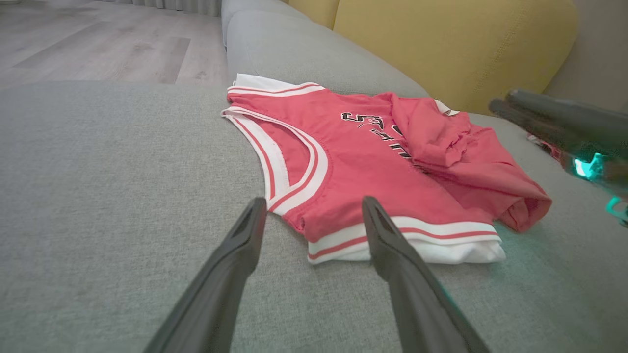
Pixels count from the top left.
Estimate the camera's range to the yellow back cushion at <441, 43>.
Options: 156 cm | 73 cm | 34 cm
73 cm
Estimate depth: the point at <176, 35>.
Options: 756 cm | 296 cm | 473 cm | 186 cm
186 cm
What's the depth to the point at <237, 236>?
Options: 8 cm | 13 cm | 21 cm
8 cm
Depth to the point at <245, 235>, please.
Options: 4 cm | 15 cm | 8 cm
8 cm
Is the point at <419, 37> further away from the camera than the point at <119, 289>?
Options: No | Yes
Yes
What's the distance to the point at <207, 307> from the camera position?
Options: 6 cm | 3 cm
6 cm
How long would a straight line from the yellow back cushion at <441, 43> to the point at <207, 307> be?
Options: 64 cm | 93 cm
93 cm
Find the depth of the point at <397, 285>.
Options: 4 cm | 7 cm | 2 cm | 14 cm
7 cm
